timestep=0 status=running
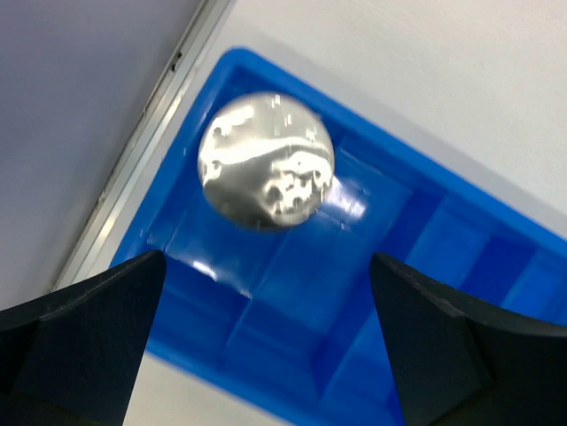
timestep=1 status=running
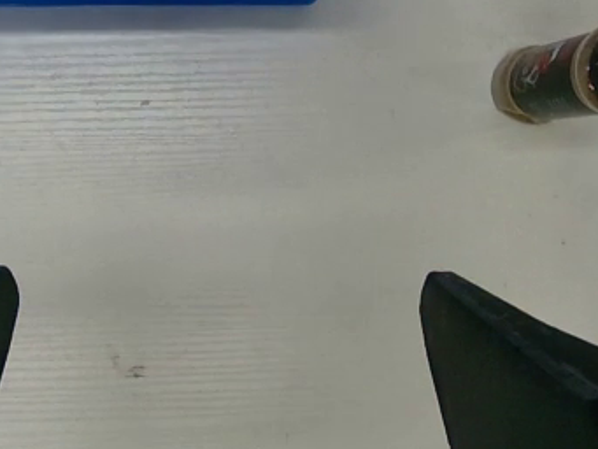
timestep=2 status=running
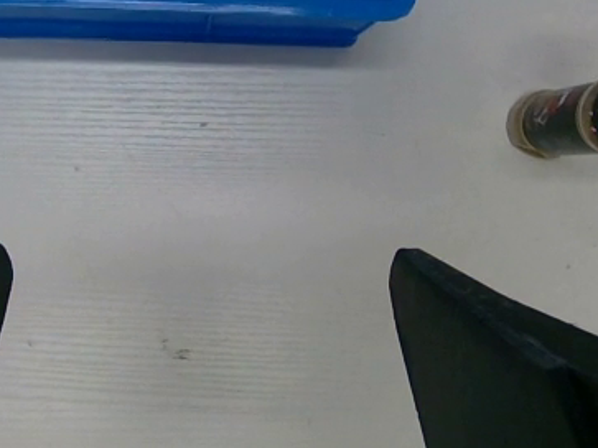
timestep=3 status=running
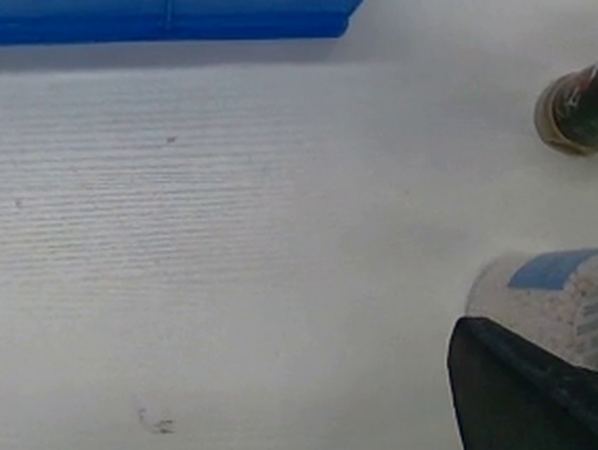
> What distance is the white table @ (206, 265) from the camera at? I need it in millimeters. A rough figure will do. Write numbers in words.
Three hundred seventy-three millimetres.
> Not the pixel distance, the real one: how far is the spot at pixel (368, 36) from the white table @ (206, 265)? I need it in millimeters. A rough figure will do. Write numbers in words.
One hundred thirty-five millimetres.
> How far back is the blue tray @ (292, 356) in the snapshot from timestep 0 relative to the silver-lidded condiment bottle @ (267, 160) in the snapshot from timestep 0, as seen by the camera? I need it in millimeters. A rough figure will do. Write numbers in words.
One hundred sixty-six millimetres.
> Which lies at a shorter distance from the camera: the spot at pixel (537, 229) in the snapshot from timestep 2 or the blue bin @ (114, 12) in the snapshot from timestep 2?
The blue bin @ (114, 12) in the snapshot from timestep 2.
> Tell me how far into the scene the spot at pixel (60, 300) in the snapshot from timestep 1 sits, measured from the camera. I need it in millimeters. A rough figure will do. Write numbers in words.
Three hundred eighteen millimetres.
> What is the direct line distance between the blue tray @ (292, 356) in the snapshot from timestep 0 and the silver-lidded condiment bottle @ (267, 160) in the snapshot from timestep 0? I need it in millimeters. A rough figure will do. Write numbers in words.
Two hundred twenty millimetres.
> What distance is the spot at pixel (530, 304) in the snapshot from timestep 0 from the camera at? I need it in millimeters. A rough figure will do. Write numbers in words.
Three hundred nine millimetres.
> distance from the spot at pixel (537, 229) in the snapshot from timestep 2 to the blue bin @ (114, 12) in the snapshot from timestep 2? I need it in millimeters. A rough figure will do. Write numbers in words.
Two hundred sixty-nine millimetres.
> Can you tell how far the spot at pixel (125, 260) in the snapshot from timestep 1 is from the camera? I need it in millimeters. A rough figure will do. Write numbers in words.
Three hundred twenty-four millimetres.
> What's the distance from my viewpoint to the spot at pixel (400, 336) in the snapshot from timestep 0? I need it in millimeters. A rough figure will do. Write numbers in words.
One hundred thirteen millimetres.
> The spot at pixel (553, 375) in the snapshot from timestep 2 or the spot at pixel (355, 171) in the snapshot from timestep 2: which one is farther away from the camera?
The spot at pixel (355, 171) in the snapshot from timestep 2.
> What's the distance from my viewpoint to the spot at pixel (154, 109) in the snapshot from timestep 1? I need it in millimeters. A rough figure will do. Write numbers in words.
Three hundred twenty-two millimetres.
